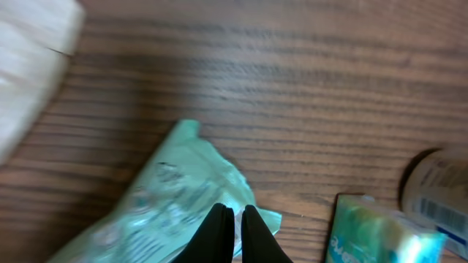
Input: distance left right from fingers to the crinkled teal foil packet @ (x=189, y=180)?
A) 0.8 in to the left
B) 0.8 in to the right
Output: A) 0.8 in to the left
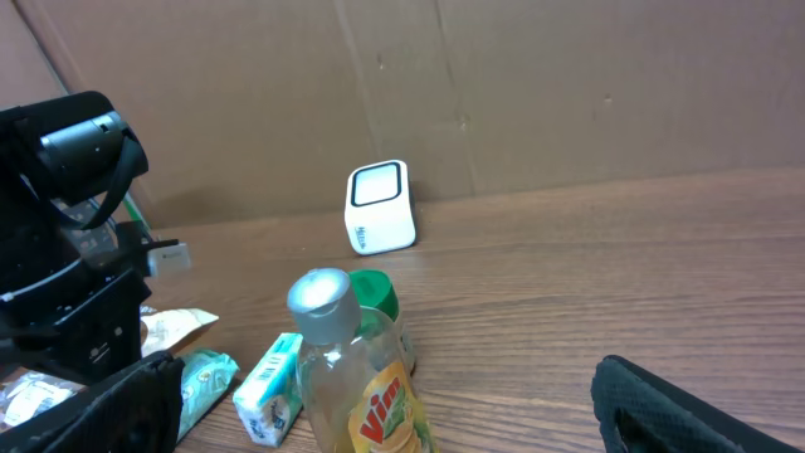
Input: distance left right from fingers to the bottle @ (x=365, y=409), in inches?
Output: 0.7 in to the left.
